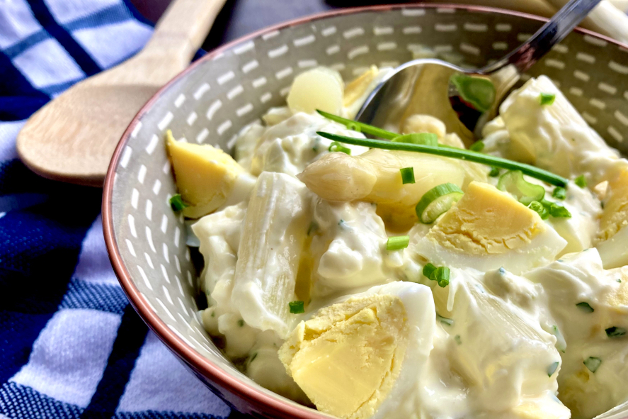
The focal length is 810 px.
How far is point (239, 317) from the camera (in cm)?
19.3
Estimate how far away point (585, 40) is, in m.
0.248
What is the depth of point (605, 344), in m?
0.189
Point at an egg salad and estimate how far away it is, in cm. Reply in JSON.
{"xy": [434, 263], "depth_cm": 19.6}
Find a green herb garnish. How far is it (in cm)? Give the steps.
Position in the image: (452, 155)
Edges: (320, 131), (568, 181)
Span in the image = sqrt((568 - 320)^2 + (181 - 131)^2) = 253 px
Real span: about 6.7 cm
Depth = focal length * real span / span in the image = 810 * 6.7 / 253 = 21.5 cm
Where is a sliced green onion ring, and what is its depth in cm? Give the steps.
Position in the image: (437, 202)
Edges: (418, 216), (458, 186)
Span in the image = sqrt((458 - 418)^2 + (216 - 186)^2) = 50 px
Real span: about 1.3 cm
Depth = focal length * real span / span in the image = 810 * 1.3 / 50 = 21.1 cm
